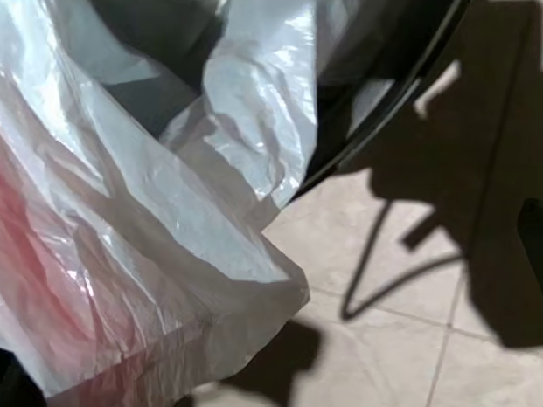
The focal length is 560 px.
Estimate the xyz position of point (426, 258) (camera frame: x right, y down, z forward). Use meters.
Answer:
(0.115, 0.041, 0.418)

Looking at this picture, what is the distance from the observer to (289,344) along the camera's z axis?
1.561 feet

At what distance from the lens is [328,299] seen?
0.454m

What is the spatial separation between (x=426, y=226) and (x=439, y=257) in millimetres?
25

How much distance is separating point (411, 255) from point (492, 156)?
9.1 cm

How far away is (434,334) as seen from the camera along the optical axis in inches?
16.76

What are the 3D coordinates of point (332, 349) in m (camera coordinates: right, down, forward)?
(0.050, 0.121, 0.460)

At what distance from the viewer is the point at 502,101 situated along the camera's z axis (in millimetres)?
381

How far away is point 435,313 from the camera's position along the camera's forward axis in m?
0.423

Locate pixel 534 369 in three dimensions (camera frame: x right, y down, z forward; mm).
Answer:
(191, 121, 401)

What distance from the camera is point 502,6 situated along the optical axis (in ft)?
1.217

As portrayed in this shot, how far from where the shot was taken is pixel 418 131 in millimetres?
405

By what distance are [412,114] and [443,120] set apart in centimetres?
2.2

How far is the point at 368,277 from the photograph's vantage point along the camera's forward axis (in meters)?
0.438

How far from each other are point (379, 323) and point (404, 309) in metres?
0.023

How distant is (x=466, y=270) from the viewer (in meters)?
0.408
